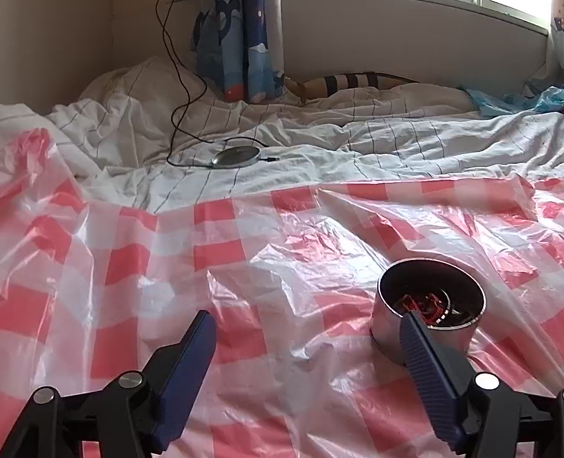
closer to camera (point (171, 120) vs point (190, 189)): Point (190, 189)
range to point (381, 201): 45.8 cm
point (265, 360) distance from lens: 24.8 cm
